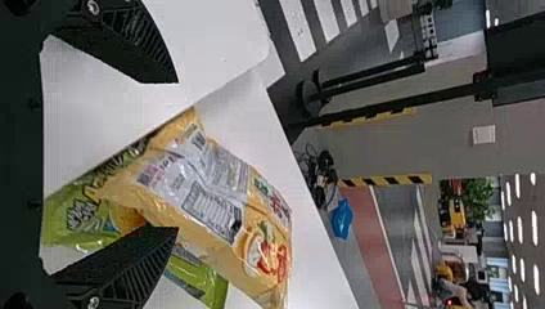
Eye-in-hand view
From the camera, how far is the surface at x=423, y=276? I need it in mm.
6215 millimetres
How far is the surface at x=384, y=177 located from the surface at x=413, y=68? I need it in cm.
90.4 centimetres
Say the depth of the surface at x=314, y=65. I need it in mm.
2568 millimetres
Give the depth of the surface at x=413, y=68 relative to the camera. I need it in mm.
1865 millimetres
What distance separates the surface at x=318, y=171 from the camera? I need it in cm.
227.2 centimetres
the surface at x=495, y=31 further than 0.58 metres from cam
Yes
